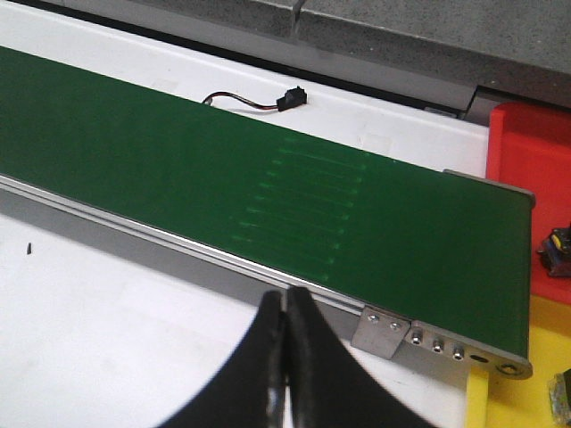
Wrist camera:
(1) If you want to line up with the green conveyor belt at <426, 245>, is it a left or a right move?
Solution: right
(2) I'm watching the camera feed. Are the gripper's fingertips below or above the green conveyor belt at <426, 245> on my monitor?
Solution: below
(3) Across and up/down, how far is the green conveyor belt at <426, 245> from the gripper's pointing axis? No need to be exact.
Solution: right 4 inches, down 3 inches
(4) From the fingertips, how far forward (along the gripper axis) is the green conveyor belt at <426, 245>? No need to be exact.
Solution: 8 inches
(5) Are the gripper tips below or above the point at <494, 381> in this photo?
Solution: above
